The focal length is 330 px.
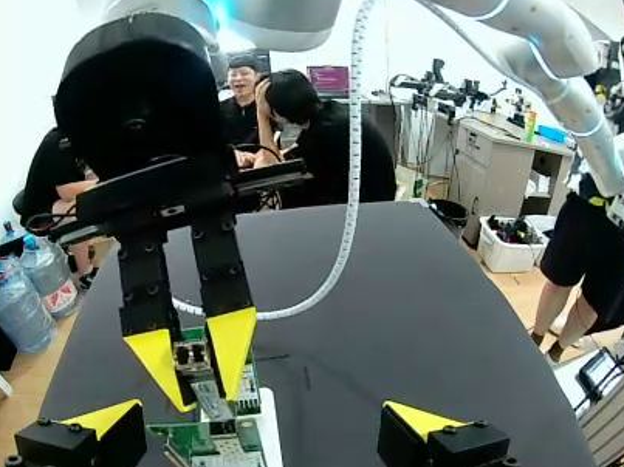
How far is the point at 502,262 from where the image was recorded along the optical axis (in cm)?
167.8

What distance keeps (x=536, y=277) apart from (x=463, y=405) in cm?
186.9

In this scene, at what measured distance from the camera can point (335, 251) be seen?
556 millimetres

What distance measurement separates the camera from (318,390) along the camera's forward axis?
327 mm

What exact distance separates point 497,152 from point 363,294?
1.663m

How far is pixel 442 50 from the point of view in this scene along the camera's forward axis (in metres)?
2.408

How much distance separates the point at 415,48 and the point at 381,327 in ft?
9.101

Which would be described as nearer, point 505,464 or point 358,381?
point 505,464

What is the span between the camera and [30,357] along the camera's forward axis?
42.99 inches

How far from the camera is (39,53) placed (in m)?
1.747

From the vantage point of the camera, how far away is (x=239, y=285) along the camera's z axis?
0.512ft

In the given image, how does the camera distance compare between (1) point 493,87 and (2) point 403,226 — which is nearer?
(2) point 403,226

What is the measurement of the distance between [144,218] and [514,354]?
17.91 inches

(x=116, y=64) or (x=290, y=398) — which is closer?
(x=116, y=64)

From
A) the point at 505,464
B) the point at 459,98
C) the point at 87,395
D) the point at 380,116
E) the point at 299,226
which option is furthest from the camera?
the point at 380,116

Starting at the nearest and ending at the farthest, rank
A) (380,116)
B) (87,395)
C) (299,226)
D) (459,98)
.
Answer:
(87,395)
(299,226)
(459,98)
(380,116)

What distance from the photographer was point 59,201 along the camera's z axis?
128.8 cm

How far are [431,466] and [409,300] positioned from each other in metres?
0.406

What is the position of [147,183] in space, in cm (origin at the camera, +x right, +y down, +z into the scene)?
(-8.6, -3.0, 15.8)

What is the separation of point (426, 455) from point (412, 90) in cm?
269.8

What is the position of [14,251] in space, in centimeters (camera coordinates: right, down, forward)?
(-161.0, 1.9, 123.9)

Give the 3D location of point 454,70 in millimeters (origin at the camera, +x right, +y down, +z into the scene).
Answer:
(1322, -1508, 2495)

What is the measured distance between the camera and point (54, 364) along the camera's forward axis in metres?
1.094
